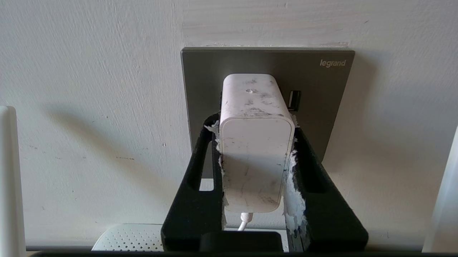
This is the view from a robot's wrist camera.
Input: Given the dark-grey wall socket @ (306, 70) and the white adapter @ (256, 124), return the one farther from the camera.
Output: The dark-grey wall socket
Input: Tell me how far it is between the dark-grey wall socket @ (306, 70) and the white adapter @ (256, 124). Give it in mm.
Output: 53 millimeters
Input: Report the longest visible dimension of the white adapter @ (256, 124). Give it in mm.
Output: 73 millimeters
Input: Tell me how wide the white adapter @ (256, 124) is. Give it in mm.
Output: 30 millimeters
